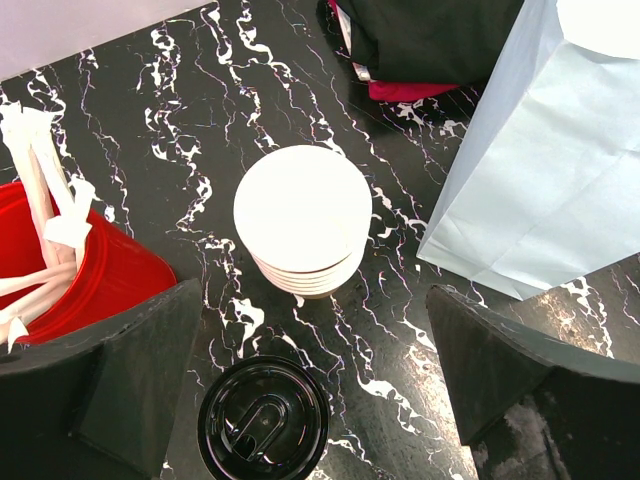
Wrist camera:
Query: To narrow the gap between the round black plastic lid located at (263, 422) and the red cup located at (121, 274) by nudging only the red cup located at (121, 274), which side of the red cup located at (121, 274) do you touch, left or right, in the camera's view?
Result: left
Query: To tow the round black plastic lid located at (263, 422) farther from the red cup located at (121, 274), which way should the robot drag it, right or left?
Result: right
